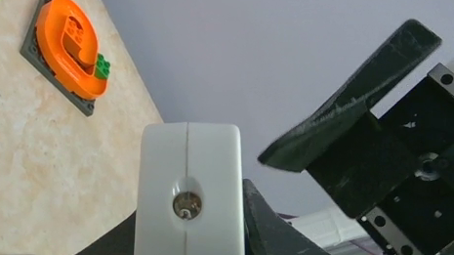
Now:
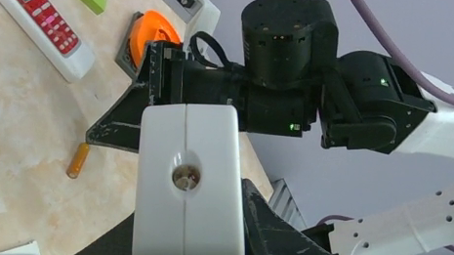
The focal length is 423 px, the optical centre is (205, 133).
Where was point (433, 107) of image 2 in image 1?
moved
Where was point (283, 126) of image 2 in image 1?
moved
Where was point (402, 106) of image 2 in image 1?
moved
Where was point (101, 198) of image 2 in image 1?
[8, 209]
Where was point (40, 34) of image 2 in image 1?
out of view
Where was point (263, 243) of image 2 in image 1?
on the gripper
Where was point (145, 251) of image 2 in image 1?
moved
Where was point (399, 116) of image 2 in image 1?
moved
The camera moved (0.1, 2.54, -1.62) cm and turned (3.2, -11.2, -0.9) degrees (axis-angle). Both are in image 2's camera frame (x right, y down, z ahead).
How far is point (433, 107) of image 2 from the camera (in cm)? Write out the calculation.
In image 1: it moved, so can't triangulate
Depth by eye ≈ 34.9 cm
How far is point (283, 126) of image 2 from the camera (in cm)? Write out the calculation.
In image 1: it moved, so can't triangulate
Depth by eye ≈ 36.7 cm
